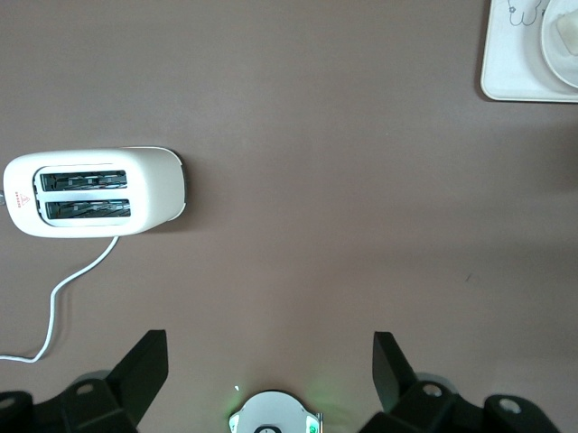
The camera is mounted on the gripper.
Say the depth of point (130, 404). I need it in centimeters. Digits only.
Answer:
11.9
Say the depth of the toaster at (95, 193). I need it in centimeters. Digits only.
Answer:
51.9
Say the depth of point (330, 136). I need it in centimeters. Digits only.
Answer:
62.9
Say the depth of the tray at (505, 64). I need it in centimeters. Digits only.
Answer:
59.0
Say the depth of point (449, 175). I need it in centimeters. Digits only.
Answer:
63.4
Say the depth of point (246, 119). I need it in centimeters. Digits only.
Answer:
62.9
